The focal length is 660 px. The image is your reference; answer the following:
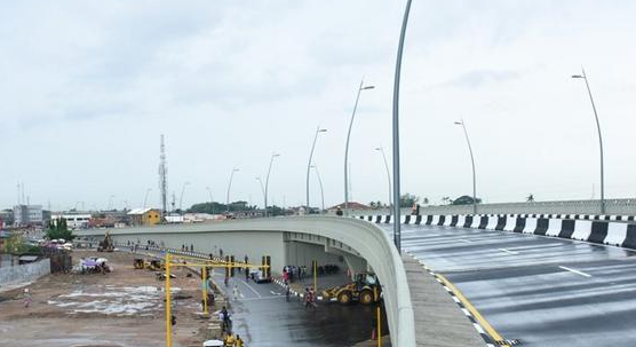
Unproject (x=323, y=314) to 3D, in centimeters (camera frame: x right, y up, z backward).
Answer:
(33, -889, -4130)

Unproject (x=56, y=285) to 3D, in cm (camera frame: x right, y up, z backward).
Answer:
(-2463, -1060, -6253)

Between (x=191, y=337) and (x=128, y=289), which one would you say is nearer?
(x=191, y=337)

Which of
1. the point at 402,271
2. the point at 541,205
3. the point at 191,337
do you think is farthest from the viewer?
the point at 541,205

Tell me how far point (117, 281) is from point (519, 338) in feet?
201

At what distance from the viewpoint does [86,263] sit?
73.6m

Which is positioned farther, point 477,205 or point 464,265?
point 477,205

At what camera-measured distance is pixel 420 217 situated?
2566 inches

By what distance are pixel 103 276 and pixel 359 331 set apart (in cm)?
4424

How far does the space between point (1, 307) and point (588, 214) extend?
45795mm

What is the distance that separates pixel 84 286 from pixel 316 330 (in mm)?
33714

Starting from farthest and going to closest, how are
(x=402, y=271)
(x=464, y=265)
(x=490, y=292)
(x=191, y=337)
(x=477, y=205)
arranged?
(x=477, y=205) > (x=191, y=337) > (x=464, y=265) > (x=490, y=292) > (x=402, y=271)

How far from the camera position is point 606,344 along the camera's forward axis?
10395 mm

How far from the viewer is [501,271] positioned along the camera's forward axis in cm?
1866

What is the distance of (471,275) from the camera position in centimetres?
1811

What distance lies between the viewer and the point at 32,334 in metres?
37.0

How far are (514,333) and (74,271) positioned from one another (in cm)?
7103

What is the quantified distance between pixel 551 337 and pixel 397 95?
8.67 m

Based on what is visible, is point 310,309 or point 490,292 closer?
point 490,292

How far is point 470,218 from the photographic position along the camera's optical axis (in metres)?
46.8

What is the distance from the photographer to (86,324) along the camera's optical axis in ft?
134

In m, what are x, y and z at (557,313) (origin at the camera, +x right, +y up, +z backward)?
(4.74, -2.76, -12.80)

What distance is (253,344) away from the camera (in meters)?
33.5
